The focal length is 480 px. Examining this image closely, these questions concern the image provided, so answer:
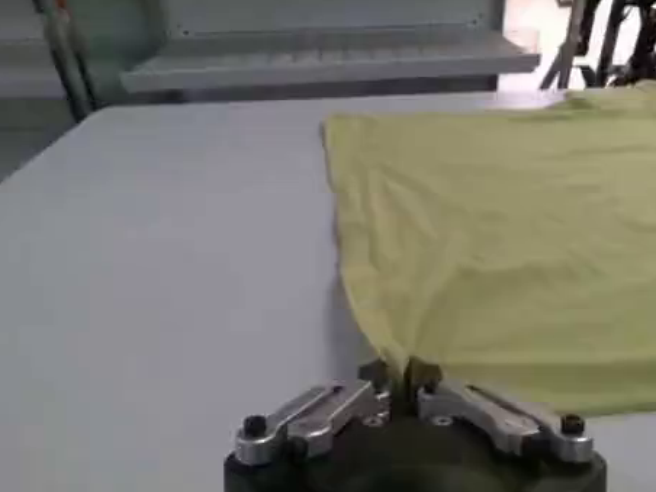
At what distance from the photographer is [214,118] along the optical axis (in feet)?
1.838

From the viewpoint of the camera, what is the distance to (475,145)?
44.6 centimetres

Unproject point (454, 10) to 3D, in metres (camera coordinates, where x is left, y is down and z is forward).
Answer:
(-0.346, -0.638, 1.286)

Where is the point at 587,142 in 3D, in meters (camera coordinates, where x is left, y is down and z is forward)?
(-0.247, -0.098, 0.438)

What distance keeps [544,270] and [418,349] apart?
103 mm

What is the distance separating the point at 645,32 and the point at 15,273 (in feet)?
4.041

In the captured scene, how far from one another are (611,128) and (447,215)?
25.9cm

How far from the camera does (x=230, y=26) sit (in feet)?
4.292

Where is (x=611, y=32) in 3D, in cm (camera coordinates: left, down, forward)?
(-67.1, -50.5, 108.2)

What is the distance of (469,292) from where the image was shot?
0.268m

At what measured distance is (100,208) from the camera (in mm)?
387

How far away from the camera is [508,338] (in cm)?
23.6

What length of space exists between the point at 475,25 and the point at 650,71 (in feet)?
1.522

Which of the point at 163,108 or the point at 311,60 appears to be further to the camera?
the point at 311,60

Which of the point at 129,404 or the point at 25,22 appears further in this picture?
the point at 25,22

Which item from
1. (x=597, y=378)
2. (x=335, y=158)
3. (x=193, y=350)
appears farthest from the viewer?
(x=335, y=158)

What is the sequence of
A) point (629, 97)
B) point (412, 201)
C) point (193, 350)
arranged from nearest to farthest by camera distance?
point (193, 350) → point (412, 201) → point (629, 97)

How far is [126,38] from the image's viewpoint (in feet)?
3.668

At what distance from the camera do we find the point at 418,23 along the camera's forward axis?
130.5 centimetres

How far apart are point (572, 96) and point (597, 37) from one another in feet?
2.815

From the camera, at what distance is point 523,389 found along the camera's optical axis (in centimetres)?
20.9

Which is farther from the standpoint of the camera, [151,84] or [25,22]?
[25,22]

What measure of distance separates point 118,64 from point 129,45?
8.6 centimetres
